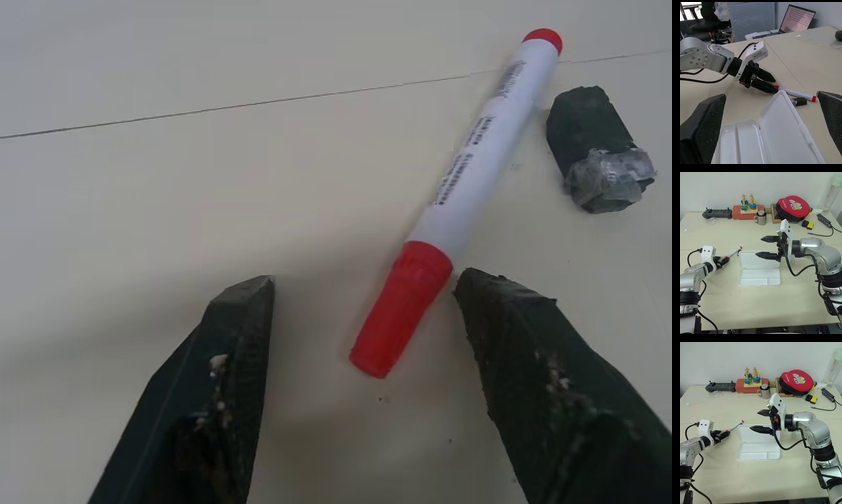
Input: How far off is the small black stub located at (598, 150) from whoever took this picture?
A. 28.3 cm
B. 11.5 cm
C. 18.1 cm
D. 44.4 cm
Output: B
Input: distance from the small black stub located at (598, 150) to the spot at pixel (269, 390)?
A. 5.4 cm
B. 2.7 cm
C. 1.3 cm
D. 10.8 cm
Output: D
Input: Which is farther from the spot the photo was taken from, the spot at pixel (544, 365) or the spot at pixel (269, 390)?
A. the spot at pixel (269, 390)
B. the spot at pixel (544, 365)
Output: A
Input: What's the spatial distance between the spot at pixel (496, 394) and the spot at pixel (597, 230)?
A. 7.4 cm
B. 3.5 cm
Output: A
